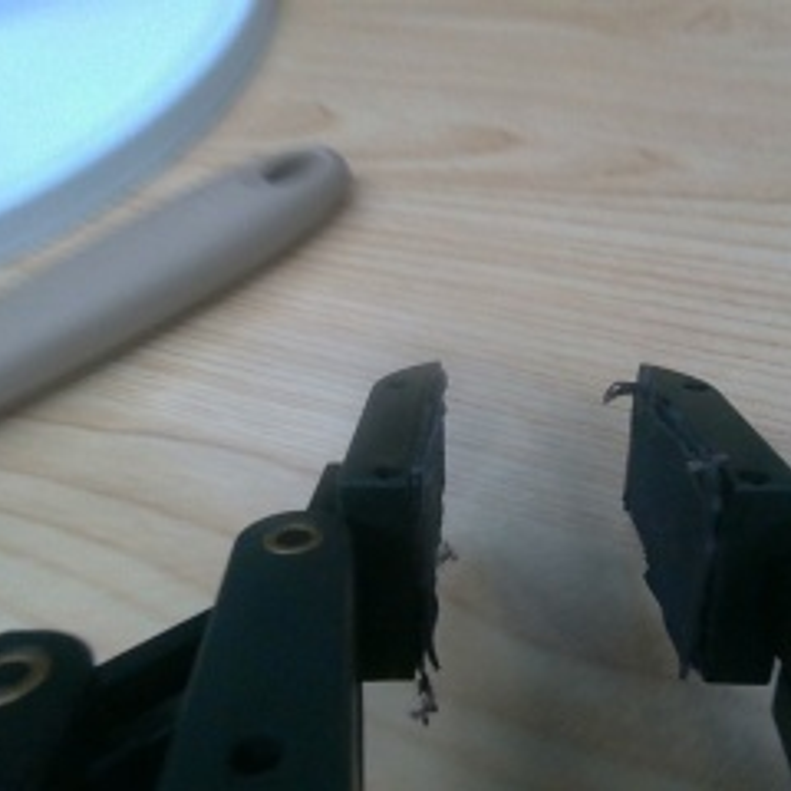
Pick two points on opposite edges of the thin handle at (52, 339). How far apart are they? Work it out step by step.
Real span ≈ 2.1 cm
Endpoints: (22, 286), (72, 375)
Apparent span = √((72 - 22)² + (375 - 286)²) = 102 px
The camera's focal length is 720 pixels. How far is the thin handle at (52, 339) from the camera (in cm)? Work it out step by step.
Distance from the camera = focal length × real span / apparent span = 720 × 2.1 / 102 = 14.8 cm
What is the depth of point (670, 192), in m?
0.159
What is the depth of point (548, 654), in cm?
10.9
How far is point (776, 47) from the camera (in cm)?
18.3
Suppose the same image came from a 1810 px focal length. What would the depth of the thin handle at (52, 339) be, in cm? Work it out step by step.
Distance from the camera = focal length × real span / apparent span = 1810 × 2.1 / 102 = 37.3 cm
